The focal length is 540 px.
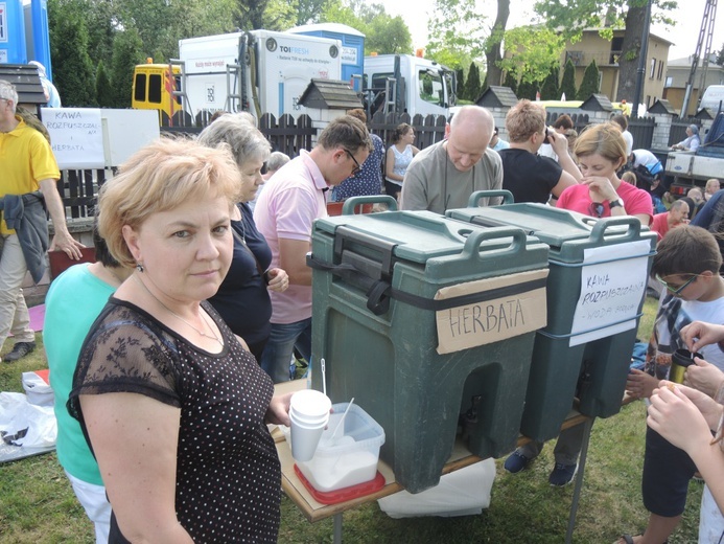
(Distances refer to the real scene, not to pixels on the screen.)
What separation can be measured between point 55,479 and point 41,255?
1.84 m

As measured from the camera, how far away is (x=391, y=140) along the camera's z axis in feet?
28.2

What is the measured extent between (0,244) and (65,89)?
16875 millimetres

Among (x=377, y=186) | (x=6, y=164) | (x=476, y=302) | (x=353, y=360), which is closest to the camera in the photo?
(x=476, y=302)

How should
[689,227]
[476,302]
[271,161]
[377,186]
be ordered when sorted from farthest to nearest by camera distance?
[377,186] → [271,161] → [689,227] → [476,302]

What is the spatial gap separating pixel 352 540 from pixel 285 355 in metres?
1.00

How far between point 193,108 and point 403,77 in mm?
5156

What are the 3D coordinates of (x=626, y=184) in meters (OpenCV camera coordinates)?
(1.54, -0.51, 3.17)

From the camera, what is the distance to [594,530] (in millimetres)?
2760

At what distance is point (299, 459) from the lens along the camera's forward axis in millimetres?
1515

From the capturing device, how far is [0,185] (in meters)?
3.91

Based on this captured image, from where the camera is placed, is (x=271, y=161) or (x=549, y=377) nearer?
(x=549, y=377)

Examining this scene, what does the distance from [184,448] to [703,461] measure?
1296 millimetres

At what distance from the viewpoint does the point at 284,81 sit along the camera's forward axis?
396 inches

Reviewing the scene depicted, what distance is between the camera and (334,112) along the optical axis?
25.4 ft

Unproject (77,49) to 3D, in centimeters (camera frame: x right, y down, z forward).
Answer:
(-936, -732, 1788)

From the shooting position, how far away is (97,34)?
75.9 feet

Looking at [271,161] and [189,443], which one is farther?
[271,161]

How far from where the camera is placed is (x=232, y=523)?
1.30 metres

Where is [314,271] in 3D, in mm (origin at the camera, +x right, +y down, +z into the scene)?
(-166, -2, 1910)

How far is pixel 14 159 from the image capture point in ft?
12.7

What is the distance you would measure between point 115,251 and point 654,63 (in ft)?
183

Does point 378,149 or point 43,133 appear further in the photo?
point 378,149
